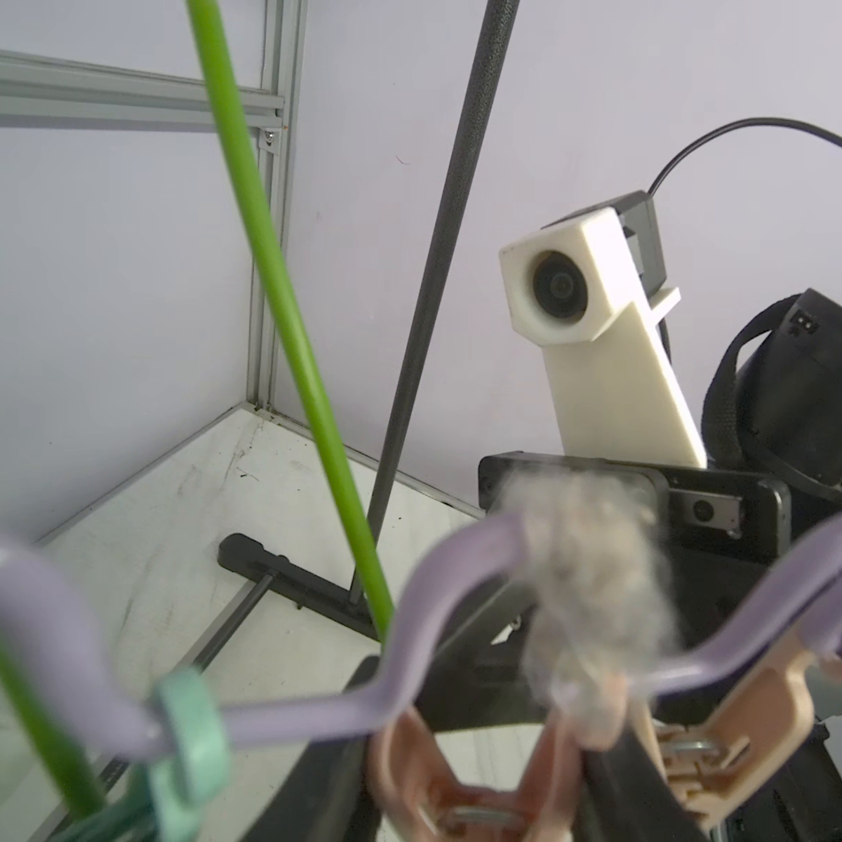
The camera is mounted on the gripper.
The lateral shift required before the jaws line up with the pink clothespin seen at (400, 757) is 0.013 m left.
